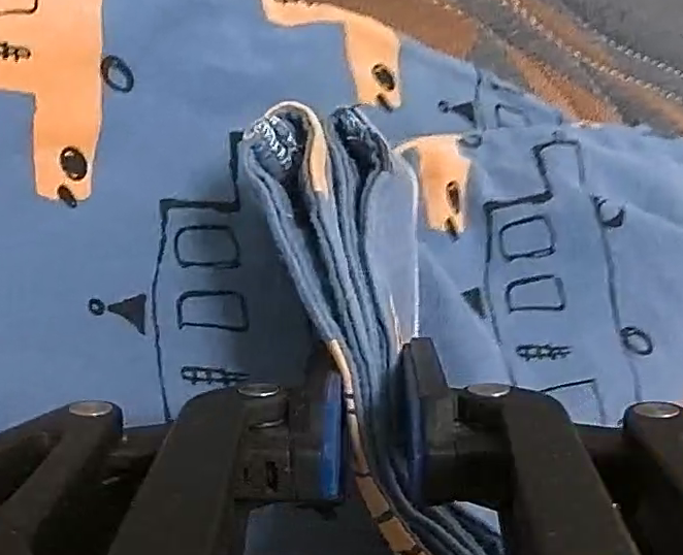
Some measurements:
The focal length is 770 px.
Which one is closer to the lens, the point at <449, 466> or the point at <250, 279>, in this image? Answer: The point at <449, 466>.
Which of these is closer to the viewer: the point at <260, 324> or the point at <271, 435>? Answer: The point at <271, 435>.
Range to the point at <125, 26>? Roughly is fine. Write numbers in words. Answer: One hundred ninety-eight millimetres.
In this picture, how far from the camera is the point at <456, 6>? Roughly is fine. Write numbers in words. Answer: Two hundred eighty-four millimetres.
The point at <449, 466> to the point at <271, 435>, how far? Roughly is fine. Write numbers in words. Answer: Twenty-five millimetres.
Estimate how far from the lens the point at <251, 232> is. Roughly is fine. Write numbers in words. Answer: One hundred ninety-seven millimetres.
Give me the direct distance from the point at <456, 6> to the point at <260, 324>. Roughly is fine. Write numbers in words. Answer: One hundred sixty-three millimetres.
